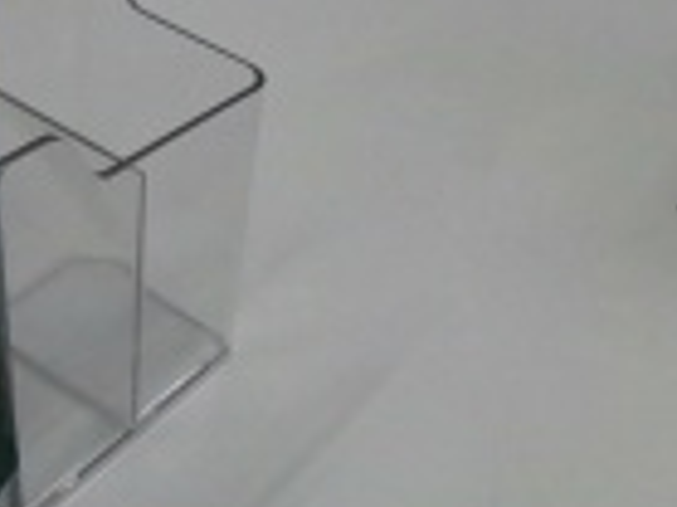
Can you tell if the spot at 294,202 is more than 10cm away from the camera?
yes
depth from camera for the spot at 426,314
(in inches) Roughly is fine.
That's 13in.
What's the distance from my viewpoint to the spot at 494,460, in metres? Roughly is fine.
Depth: 0.28m.
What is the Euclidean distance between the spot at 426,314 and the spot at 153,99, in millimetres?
Around 107mm, point to point.
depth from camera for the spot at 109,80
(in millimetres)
I'd estimate 265mm.
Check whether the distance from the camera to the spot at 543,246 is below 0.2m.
no
